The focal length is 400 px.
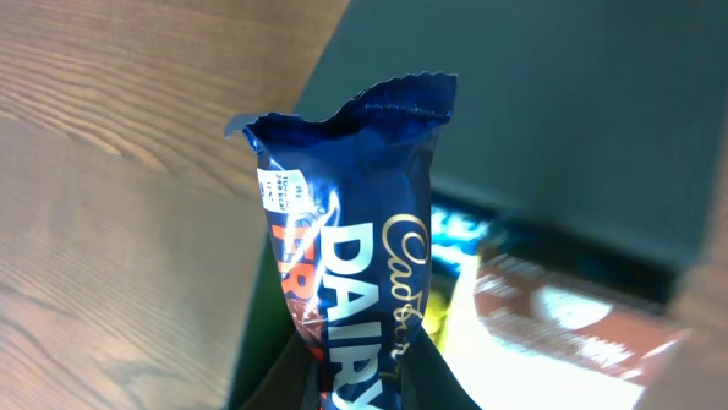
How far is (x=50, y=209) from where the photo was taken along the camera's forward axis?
41.2 centimetres

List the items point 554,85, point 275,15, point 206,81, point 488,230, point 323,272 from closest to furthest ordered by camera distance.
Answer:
1. point 323,272
2. point 554,85
3. point 488,230
4. point 275,15
5. point 206,81

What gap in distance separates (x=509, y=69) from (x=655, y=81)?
0.215 ft

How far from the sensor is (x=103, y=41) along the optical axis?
0.368 metres

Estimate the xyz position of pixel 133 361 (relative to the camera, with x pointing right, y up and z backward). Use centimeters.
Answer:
(-22.8, -15.5, -38.5)

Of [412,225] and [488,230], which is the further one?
[488,230]

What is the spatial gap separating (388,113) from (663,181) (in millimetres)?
158

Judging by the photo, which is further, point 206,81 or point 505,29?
point 206,81

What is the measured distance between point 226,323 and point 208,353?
37 millimetres

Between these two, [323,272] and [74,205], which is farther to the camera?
[74,205]

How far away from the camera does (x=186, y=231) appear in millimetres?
349

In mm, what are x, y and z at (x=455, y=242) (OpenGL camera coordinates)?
(53, -22, -231)

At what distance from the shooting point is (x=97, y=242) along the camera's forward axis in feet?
1.281

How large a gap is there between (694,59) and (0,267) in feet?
2.143

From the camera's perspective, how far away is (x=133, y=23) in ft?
1.161

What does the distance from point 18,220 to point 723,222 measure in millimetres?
623

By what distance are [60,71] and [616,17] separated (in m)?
0.478

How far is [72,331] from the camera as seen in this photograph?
0.413 meters

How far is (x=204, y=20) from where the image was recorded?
0.327 metres

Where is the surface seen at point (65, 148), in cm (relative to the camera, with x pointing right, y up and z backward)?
(-30.7, 5.8, -39.7)

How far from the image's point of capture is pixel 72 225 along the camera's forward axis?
1.317ft

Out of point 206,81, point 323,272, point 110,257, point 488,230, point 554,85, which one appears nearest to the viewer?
point 323,272

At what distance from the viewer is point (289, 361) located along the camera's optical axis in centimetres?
7.3
